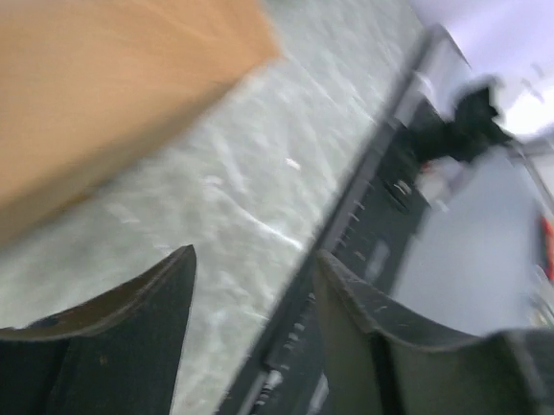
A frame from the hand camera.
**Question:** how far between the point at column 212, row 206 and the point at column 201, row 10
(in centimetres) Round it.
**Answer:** Roughly 21 centimetres in a straight line.

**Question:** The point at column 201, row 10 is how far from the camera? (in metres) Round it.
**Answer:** It's 0.18 metres away.

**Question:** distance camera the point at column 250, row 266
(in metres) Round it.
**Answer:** About 0.39 metres.

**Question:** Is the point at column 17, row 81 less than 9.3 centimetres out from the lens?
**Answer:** no

